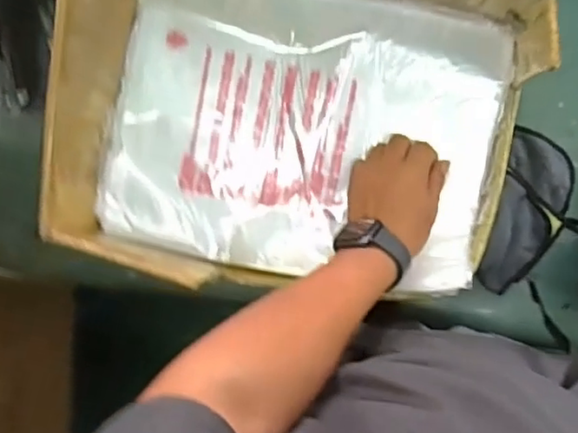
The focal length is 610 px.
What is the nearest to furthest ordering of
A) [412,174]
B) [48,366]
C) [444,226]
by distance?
[412,174]
[444,226]
[48,366]

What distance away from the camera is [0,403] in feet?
3.06

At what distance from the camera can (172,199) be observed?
2.191 ft

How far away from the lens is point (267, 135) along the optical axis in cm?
67.7

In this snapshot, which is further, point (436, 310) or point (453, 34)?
point (436, 310)

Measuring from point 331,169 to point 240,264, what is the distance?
0.14 metres

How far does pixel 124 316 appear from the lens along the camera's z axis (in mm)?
1123

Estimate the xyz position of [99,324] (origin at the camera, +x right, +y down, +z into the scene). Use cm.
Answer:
(-32.3, 18.9, 110.0)

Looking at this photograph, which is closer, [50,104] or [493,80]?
[50,104]

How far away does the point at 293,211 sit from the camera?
682mm

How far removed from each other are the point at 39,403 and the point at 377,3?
0.81 metres

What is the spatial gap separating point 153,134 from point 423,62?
0.965 feet

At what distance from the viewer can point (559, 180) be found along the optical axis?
68.8 centimetres

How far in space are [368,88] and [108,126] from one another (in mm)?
268

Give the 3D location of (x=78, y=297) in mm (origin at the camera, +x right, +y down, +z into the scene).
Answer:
(-348, 137, 1075)

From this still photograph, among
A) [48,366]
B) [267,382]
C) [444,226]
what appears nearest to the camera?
[267,382]

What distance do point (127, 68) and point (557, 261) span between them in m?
0.53

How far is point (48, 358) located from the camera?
3.369 feet

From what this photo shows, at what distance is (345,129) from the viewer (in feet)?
2.19

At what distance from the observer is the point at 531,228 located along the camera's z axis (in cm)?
68.9

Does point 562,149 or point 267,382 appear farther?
point 562,149

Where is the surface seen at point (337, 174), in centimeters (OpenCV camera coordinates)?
(5.4, -4.5, 67.8)

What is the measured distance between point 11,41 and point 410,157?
436 mm
